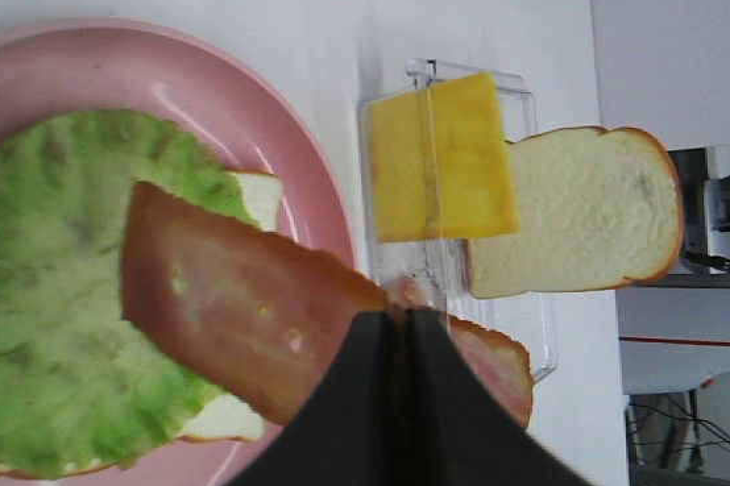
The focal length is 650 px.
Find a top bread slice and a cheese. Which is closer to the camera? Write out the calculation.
Top bread slice: pixel (597, 189), depth ≈ 39.9 cm
Cheese: pixel (439, 150), depth ≈ 33.1 cm
Depths: 33.1 < 39.9
Closer: cheese
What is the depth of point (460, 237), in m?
0.328
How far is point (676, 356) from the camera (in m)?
1.741
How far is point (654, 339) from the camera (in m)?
1.769
